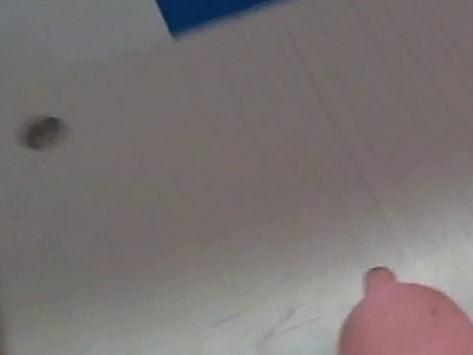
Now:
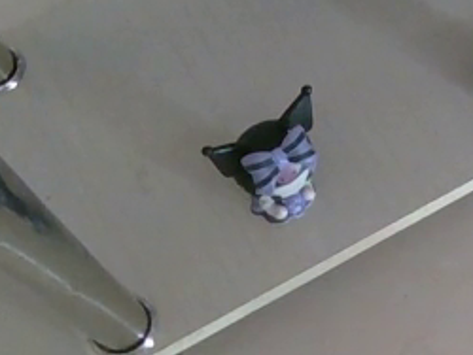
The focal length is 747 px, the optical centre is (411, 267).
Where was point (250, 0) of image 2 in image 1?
out of view
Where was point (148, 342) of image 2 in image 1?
out of view
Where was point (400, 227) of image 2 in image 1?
out of view
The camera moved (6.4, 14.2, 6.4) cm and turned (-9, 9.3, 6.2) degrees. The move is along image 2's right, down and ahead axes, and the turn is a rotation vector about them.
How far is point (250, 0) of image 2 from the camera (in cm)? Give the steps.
Match in image 1: out of view, so can't triangulate
Depth ≈ 40.4 cm
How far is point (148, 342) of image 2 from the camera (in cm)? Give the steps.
Match in image 1: out of view, so can't triangulate
Depth ≈ 33.7 cm
